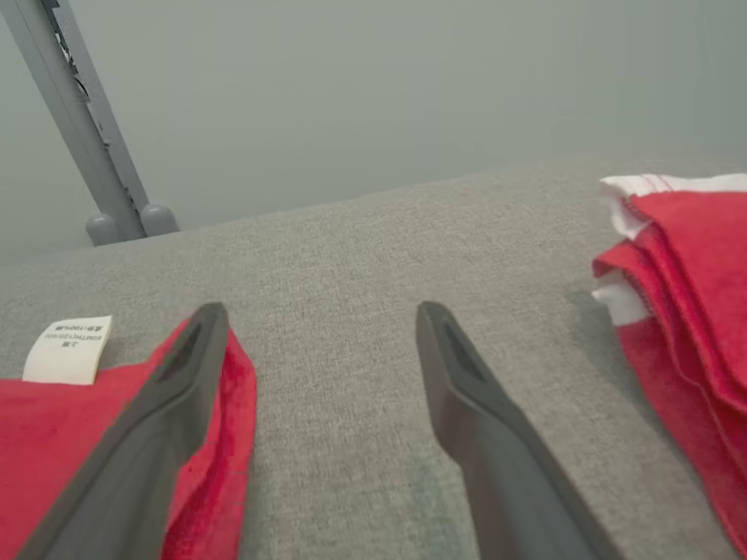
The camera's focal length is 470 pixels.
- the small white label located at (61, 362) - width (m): 0.027
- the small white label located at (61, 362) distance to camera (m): 0.171
